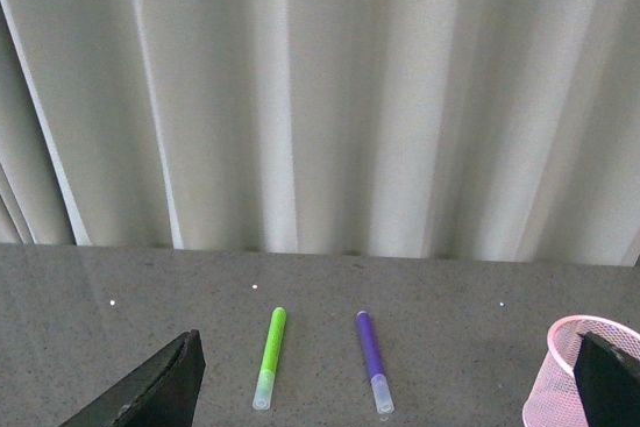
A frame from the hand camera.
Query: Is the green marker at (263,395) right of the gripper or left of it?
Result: Left, that's it.
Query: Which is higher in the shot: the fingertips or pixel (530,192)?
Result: In the shot, pixel (530,192) appears higher than the fingertips.
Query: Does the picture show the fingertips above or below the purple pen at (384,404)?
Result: In the picture, the fingertips are above the purple pen at (384,404).
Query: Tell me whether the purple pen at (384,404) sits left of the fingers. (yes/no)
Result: No.
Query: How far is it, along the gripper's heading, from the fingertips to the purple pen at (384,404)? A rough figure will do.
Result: 23 cm from the fingertips.
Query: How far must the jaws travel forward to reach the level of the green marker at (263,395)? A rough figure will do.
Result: Around 23 cm to go.
